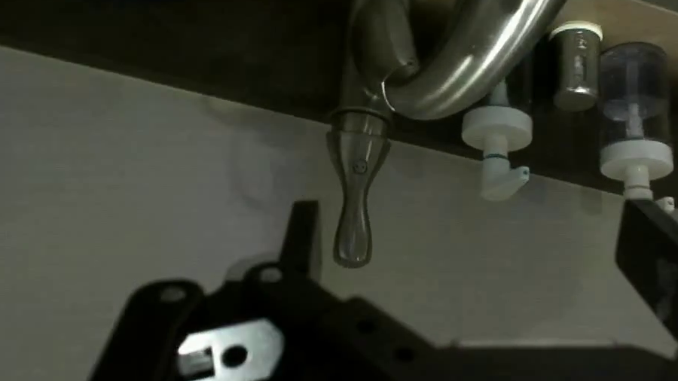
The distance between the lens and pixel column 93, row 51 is 0.489 m.
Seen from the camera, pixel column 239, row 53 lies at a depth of 0.515 m.
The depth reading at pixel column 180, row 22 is 0.513 m.
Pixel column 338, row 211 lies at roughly 0.522 m from the camera.
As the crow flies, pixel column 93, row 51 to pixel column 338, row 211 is 0.258 m.
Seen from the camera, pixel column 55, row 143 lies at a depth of 0.489 m.
